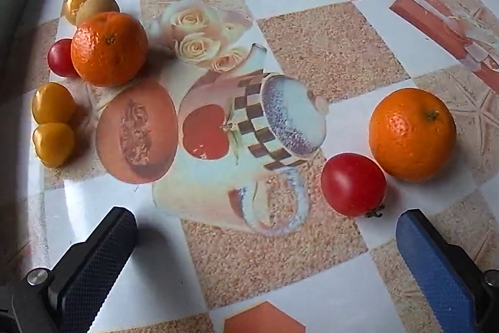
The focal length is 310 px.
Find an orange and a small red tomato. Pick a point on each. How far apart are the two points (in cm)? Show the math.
Orange: pixel (412, 128), depth ≈ 10.2 cm
Small red tomato: pixel (353, 181), depth ≈ 10.1 cm
Difference across the image ≈ 2.9 cm
Depth difference = 10.2 − 10.1 = 0.1 cm
Straight-line distance = √(difference across the image² + depth difference²) = √(2.9² + 0.1²) = 2.9 cm
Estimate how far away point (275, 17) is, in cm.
17.1
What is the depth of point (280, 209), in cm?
11.5
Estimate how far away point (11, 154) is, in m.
0.122
